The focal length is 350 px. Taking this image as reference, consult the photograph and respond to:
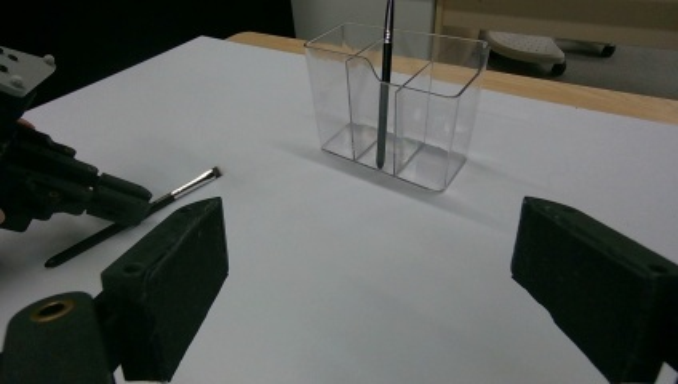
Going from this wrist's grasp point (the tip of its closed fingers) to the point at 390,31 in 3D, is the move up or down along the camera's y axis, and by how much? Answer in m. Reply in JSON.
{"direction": "up", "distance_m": 0.136}

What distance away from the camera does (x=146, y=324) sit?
0.199 feet

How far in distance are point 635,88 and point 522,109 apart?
5.229ft

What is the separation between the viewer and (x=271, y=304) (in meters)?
0.22

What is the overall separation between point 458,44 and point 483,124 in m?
0.12

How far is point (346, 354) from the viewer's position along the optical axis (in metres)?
0.19

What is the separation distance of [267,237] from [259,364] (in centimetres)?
9.3

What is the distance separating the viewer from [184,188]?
30.9 cm

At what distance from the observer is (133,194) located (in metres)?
0.27

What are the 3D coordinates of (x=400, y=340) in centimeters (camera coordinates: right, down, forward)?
(3.6, 8.4, 19.7)

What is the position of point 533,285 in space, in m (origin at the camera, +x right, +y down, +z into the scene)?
(0.052, 0.025, 0.092)

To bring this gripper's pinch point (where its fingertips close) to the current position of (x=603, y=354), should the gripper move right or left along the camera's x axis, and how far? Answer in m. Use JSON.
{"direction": "right", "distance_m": 0.047}

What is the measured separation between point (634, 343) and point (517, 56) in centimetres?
188.9

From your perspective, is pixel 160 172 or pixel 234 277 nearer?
pixel 234 277

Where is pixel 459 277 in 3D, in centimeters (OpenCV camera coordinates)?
(7.9, 5.5, 22.3)

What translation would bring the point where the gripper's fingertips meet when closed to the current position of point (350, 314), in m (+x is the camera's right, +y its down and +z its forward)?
(-0.001, 0.066, 0.099)

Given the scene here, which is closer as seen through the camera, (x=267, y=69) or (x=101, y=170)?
(x=101, y=170)

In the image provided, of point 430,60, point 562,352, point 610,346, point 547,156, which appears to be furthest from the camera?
point 547,156

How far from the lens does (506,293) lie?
212 millimetres

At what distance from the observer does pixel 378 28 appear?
0.940ft

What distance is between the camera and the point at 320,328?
207 millimetres

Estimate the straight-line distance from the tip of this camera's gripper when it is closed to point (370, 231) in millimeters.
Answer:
148

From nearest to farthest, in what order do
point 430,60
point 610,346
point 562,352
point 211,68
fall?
1. point 610,346
2. point 562,352
3. point 430,60
4. point 211,68

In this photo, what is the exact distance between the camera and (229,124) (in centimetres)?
39.2

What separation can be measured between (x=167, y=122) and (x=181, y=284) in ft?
1.28

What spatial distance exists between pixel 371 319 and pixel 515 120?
257 millimetres

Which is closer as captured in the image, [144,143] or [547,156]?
[547,156]
